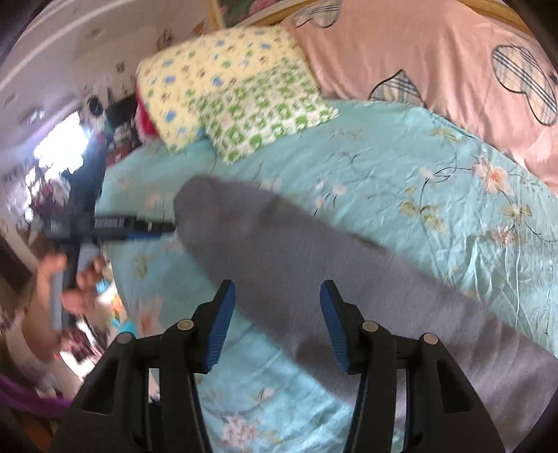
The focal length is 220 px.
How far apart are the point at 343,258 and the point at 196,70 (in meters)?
0.578

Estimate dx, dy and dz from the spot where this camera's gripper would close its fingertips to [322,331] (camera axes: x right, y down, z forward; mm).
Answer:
(37, 50, 35)

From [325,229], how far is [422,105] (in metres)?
0.418

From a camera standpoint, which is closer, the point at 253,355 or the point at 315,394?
the point at 315,394

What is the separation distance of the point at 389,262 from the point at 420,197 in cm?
13.1

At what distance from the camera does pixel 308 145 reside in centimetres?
40.6

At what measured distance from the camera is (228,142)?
449mm

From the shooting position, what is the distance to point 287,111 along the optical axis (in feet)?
1.513

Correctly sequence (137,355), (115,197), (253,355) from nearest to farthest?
(137,355) → (253,355) → (115,197)

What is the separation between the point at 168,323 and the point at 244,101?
0.480 metres

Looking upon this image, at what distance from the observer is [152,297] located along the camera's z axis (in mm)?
227

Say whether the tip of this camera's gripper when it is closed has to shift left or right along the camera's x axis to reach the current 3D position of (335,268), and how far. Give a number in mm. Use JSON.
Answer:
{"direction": "right", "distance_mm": 53}

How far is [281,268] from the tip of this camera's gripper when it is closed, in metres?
0.083

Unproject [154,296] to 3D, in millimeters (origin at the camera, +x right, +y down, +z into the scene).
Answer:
(-157, 83, 228)

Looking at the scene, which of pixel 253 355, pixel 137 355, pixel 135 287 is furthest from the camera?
pixel 135 287

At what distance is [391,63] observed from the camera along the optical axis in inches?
12.72

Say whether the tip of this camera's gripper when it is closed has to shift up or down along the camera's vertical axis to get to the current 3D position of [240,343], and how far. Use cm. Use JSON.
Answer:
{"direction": "down", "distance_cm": 7.1}

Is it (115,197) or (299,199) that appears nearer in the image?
(299,199)

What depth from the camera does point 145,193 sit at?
43.7 cm

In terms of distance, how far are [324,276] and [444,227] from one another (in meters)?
0.169

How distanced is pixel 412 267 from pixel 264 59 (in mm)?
627

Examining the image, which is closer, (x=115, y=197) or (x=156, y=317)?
(x=156, y=317)

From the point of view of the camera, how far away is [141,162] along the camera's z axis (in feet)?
1.728

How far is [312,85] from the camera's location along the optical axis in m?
0.473

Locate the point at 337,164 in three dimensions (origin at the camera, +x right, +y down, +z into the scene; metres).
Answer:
(0.099, -0.110, 0.339)

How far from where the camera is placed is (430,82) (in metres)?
0.288

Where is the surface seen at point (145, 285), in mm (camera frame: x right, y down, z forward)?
(-181, 76, 242)
